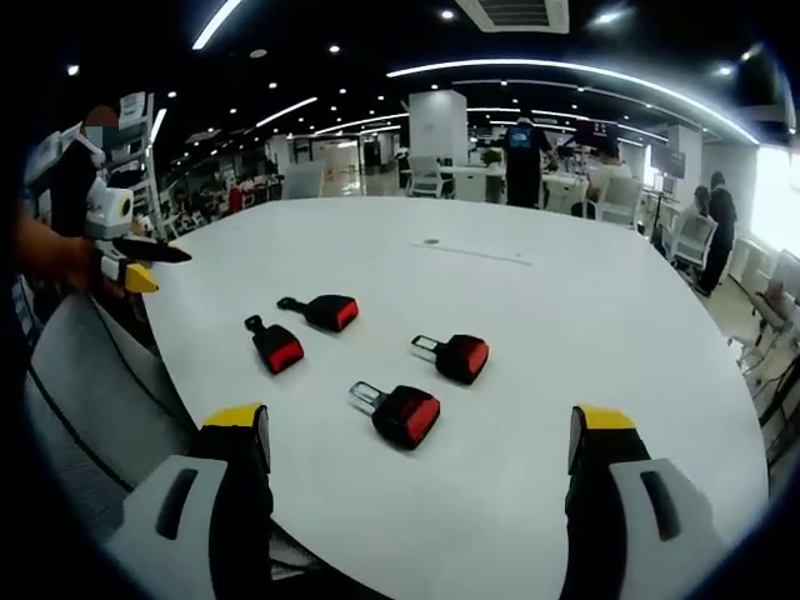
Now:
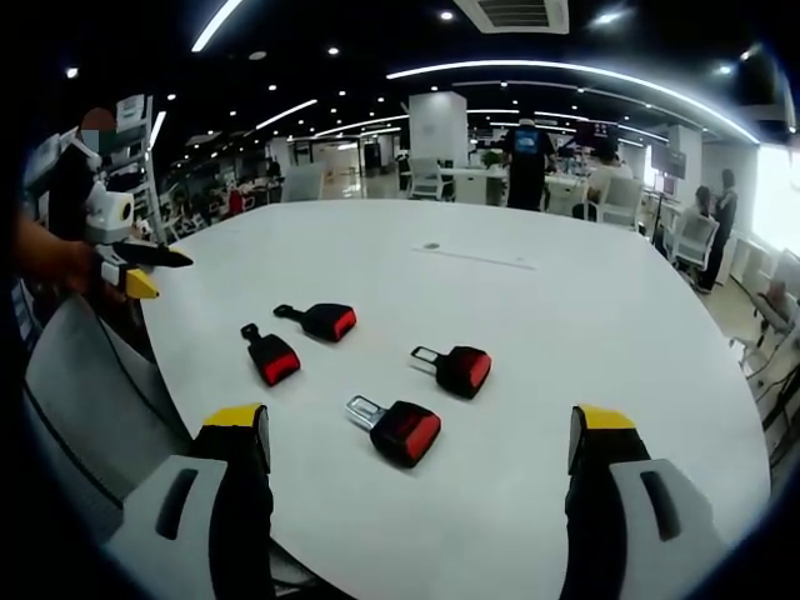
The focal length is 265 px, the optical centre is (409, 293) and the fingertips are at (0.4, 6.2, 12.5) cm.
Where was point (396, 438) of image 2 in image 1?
[398, 420]
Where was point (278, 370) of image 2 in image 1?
[282, 359]
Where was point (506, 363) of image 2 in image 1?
[504, 352]
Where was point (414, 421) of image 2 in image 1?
[414, 405]
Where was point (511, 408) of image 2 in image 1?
[509, 394]
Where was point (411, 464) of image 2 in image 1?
[412, 446]
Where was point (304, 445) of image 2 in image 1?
[307, 431]
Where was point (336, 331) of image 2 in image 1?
[339, 322]
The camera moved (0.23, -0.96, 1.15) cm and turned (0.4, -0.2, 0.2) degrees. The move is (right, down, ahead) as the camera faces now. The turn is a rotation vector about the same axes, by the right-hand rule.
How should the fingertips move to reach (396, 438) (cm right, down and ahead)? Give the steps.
Same point in image 1: (398, 420)
Lens distortion: too large to triangulate
Estimated depth ≈ 19.6 cm
Right of the camera ≈ -1.0 cm
Down from the camera ≈ 12.0 cm
From the fingertips = (right, down, depth) - fingertips = (-1.0, 12.0, 19.6) - (0.4, 6.2, 12.5) = (-1.4, 5.8, 7.1) cm
Between the fingers? no
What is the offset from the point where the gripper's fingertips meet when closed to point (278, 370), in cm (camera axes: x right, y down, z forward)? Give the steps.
Same point in image 1: (282, 359)
Lens distortion: too large to triangulate
Estimated depth ≈ 28.1 cm
Right of the camera ≈ -15.8 cm
Down from the camera ≈ 9.2 cm
From the fingertips = (right, down, depth) - fingertips = (-15.8, 9.2, 28.1) - (0.4, 6.2, 12.5) = (-16.2, 3.0, 15.6) cm
Between the fingers? no
